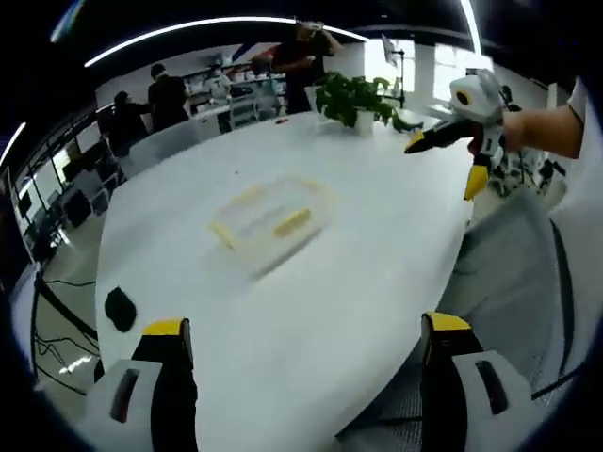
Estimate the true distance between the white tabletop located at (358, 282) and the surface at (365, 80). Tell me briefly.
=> Just about 822 millimeters.
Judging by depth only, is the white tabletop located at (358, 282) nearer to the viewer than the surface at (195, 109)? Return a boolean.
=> true
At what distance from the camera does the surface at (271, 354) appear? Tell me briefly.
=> It's roughly 201 millimeters from the lens.
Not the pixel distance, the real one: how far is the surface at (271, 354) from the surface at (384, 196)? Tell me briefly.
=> About 388 millimeters apart.
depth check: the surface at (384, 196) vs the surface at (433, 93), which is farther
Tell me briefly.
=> It would be the surface at (433, 93).
